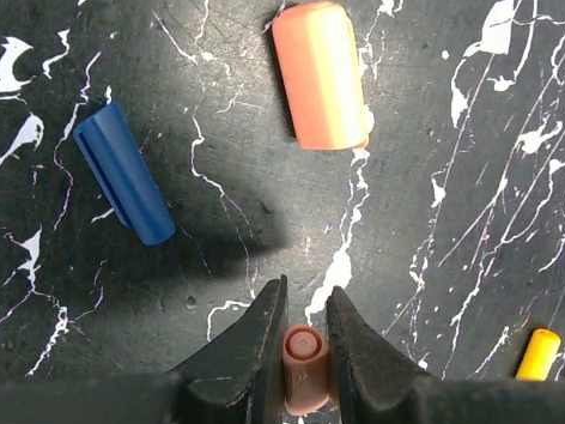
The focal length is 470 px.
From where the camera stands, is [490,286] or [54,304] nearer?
[54,304]

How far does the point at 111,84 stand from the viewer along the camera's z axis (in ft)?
0.447

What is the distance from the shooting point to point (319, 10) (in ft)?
0.414

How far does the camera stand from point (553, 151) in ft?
0.620

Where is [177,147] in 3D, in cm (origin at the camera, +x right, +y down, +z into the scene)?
(-3.2, -1.9, 14.7)

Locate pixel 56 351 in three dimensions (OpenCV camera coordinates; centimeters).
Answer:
(-7.4, 4.6, 15.6)

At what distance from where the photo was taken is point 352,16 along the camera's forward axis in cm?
14.9

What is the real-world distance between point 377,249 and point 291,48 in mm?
83

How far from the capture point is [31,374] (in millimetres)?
156

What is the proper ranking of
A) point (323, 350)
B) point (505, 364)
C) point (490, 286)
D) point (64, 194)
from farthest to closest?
point (505, 364) > point (490, 286) > point (64, 194) > point (323, 350)

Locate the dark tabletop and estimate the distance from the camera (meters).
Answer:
(202,12), 0.137 meters

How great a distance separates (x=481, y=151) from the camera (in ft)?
0.587

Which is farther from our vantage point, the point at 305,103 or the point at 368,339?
the point at 305,103

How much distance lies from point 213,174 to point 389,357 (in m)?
0.089

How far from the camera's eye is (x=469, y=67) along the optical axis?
166 millimetres

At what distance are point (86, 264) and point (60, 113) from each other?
1.82 inches

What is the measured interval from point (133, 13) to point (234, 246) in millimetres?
76

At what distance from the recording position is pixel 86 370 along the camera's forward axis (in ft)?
0.529
